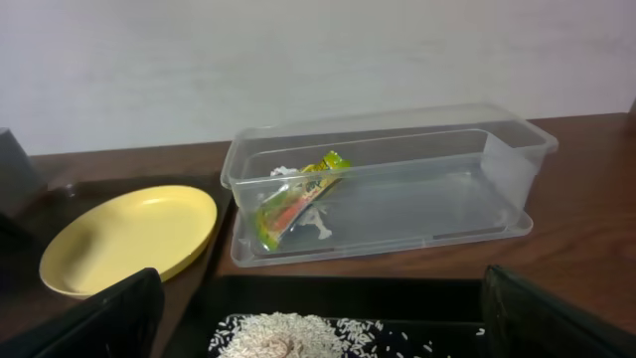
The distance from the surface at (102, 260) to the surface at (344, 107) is 43.0 cm.
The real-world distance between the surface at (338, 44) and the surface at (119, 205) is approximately 40.9 cm.
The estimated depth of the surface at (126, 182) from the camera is 49.9 cm.
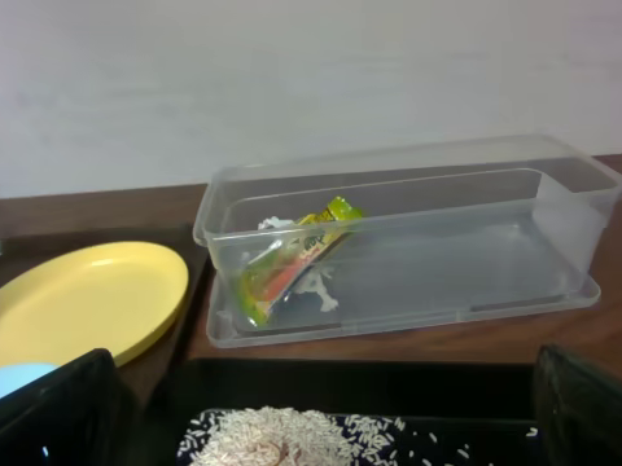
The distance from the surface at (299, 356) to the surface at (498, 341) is 15.0 cm.
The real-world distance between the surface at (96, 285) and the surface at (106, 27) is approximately 32.8 cm.
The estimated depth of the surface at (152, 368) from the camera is 31.9 cm.
